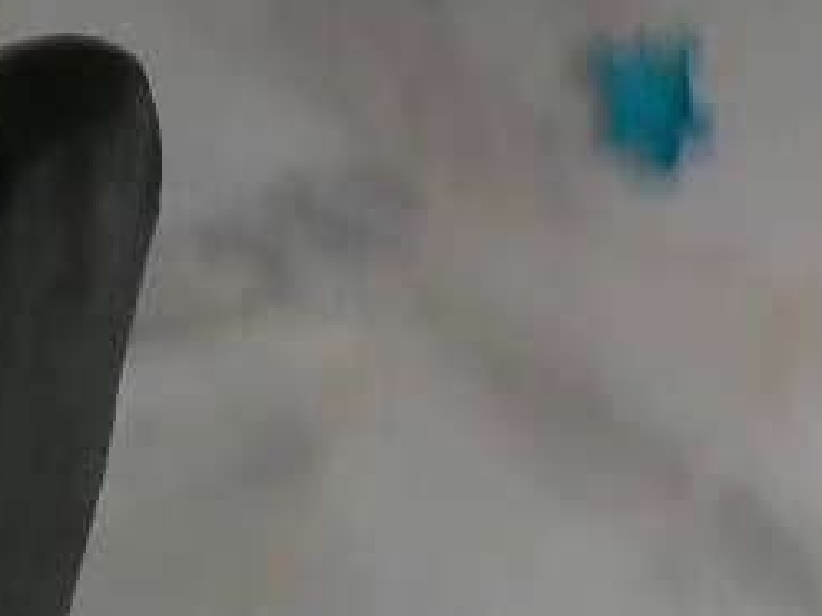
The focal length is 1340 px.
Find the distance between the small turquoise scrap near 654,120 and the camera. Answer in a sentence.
From the lens, the small turquoise scrap near 654,120 is about 79.8 cm away.

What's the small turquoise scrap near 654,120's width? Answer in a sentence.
The small turquoise scrap near 654,120 measures 6.2 cm across.

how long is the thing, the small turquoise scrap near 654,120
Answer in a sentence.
Measured end to end, the small turquoise scrap near 654,120 is approximately 9.1 cm.

